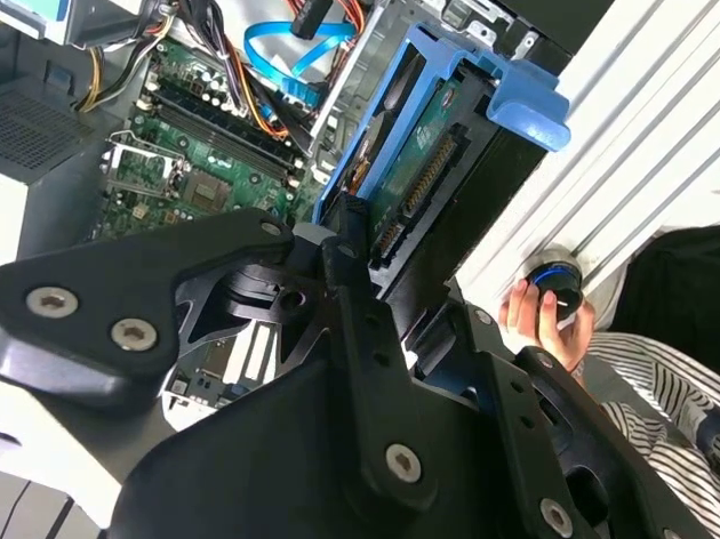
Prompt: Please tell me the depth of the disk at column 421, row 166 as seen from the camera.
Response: about 12.0 centimeters

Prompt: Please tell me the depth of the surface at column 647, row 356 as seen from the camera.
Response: about 74.6 centimeters

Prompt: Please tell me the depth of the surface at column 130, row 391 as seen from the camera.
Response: about 6.3 centimeters

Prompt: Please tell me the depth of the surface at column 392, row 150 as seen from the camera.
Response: about 14.2 centimeters

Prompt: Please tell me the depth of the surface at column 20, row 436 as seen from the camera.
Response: about 6.6 centimeters

